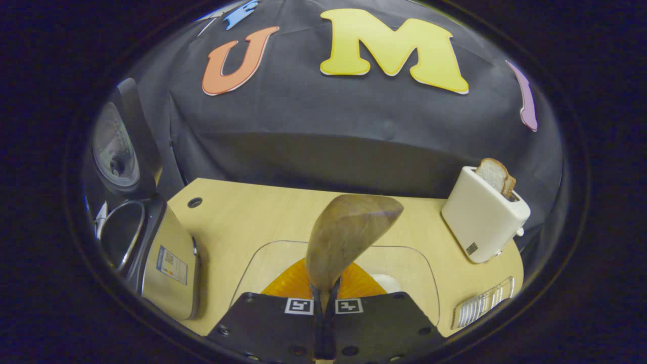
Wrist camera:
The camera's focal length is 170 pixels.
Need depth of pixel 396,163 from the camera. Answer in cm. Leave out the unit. 42.1
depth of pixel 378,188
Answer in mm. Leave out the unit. 497
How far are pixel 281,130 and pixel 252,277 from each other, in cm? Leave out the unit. 42.9
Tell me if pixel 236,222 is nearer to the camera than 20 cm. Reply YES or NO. NO
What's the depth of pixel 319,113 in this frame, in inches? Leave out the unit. 15.3
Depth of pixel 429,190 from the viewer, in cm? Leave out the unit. 44.9
